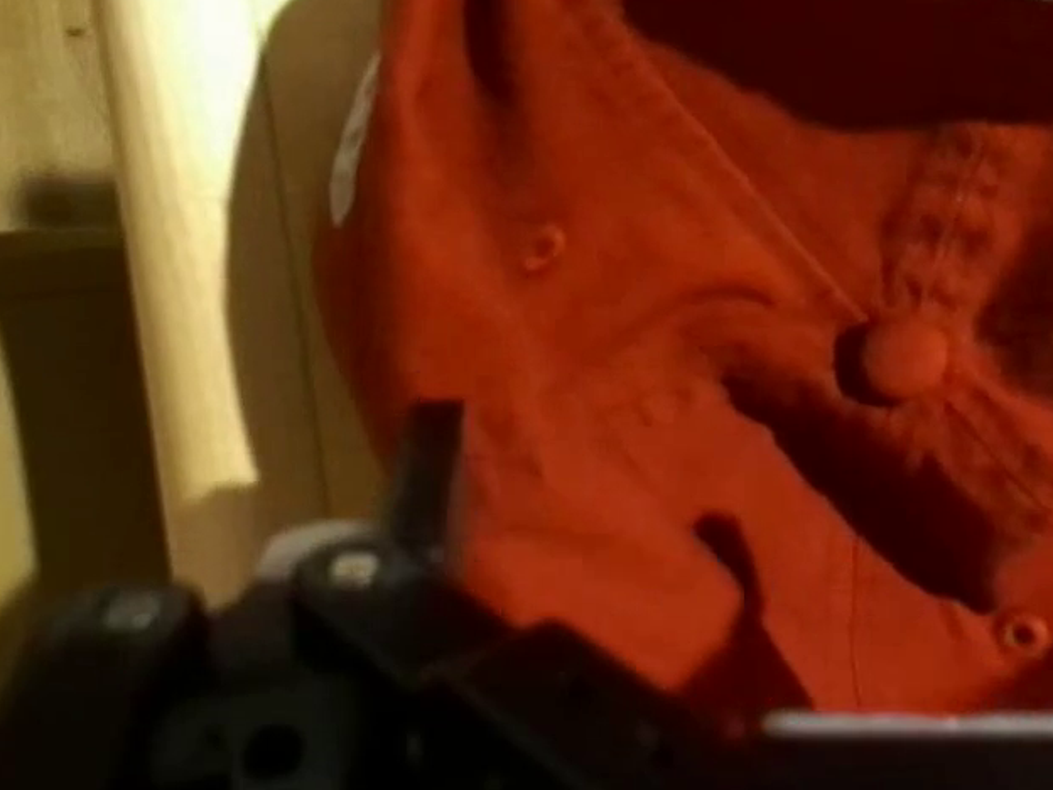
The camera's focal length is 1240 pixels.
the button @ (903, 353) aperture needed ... 1.6 centimeters
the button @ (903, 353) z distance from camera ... 21.0 centimeters
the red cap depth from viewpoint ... 20.9 centimeters
